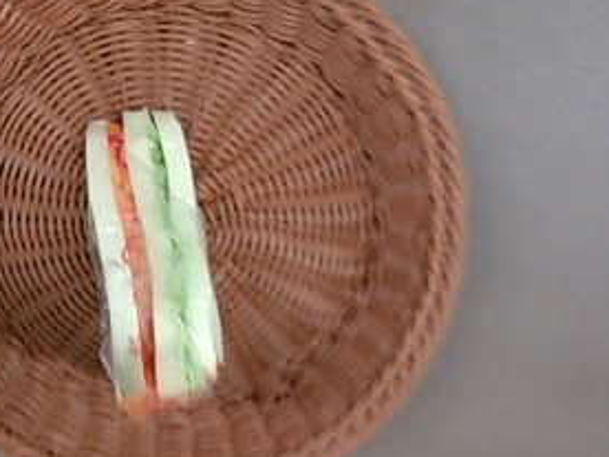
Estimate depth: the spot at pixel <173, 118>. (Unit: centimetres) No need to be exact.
The scene depth at the spot at pixel <173, 118> is 43 cm.
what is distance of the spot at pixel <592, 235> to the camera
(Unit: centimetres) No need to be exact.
In this image, the depth of the spot at pixel <592, 235> is roughly 48 cm.
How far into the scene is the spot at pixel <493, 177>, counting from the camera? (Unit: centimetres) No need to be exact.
The spot at pixel <493, 177> has a depth from the camera of 47 cm.
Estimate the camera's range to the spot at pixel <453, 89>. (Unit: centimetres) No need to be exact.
Along the camera's viewing axis, the spot at pixel <453, 89> is 46 cm out.
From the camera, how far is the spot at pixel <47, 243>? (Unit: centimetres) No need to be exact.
The camera's distance to the spot at pixel <47, 243> comes out to 45 cm.
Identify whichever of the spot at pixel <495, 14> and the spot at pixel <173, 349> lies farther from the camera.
Out of the spot at pixel <495, 14> and the spot at pixel <173, 349>, the one further from the camera is the spot at pixel <495, 14>.
